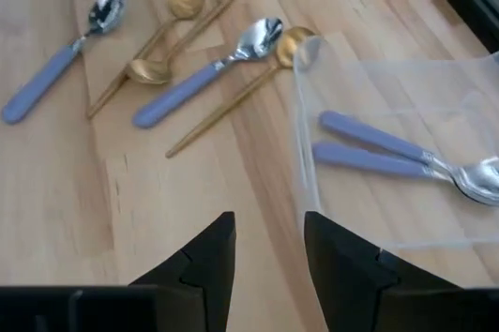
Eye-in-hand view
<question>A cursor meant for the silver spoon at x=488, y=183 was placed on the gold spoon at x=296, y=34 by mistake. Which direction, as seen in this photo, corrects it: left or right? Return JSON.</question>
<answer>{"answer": "right"}</answer>
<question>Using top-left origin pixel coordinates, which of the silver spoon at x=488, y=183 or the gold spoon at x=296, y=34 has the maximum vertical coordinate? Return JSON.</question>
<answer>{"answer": "the silver spoon"}</answer>
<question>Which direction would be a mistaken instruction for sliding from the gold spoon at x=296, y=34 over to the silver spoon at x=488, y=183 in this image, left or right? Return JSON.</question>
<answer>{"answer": "left"}</answer>
